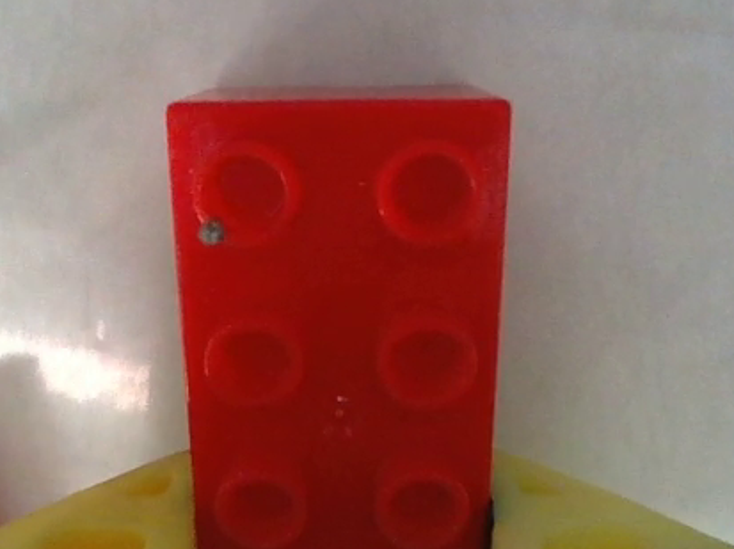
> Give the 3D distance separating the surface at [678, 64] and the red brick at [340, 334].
approximately 50 mm
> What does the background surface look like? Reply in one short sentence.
It is a plain, pale whitish-grey surface with a bright glare on the left.
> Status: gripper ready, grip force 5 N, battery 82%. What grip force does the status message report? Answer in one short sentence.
The reported grip force is 5 N.
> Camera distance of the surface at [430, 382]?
approximately 68 mm
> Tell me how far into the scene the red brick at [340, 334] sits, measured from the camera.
approximately 66 mm
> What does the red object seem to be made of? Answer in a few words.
Hard, shiny plastic
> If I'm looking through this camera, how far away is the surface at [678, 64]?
approximately 79 mm
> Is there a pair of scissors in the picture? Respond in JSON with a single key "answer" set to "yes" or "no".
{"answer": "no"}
